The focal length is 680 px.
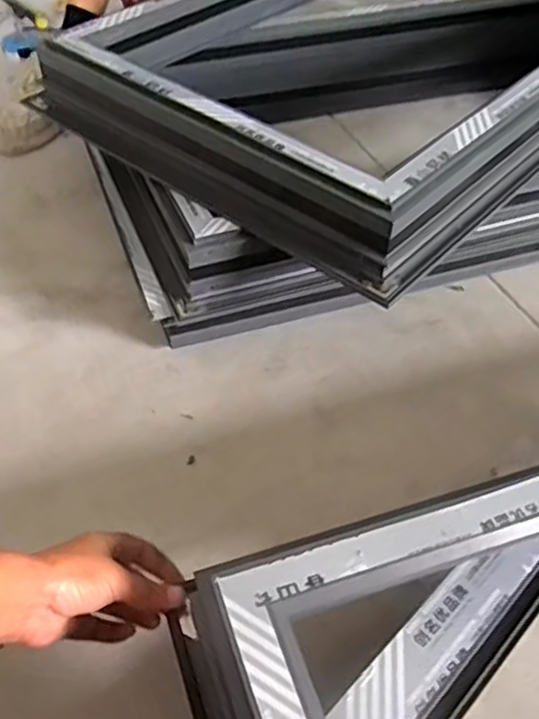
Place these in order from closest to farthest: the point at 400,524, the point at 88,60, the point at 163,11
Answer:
1. the point at 400,524
2. the point at 88,60
3. the point at 163,11

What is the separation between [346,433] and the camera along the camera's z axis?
2.372ft

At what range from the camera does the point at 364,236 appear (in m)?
0.622

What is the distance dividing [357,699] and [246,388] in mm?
370

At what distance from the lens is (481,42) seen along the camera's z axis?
1193mm

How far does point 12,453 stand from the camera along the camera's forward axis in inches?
26.98

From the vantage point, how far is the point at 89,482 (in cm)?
66.8

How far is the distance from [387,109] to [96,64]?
59.3 cm

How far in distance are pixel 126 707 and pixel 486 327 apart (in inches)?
23.02

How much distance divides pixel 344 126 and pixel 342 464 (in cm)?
70.0

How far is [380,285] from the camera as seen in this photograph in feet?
2.056

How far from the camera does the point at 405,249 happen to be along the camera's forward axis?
0.633 m

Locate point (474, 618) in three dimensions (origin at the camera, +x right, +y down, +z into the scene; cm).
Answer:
(15.5, 19.5, 50.0)

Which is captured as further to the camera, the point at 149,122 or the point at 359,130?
the point at 359,130

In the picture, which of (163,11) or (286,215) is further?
(163,11)

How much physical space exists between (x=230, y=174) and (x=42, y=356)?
1.007 ft

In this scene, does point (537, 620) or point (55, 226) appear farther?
point (55, 226)

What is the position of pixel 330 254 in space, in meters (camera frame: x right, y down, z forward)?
(0.058, -0.099, 0.652)

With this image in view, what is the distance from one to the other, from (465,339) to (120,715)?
0.558 metres

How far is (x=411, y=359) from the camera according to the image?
2.617 feet

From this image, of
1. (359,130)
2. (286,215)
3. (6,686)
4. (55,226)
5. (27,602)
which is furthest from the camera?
(359,130)

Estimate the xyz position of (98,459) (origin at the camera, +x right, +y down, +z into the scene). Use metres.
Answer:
(-0.175, 0.103, 0.686)

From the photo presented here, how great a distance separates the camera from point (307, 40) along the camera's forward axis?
3.574ft
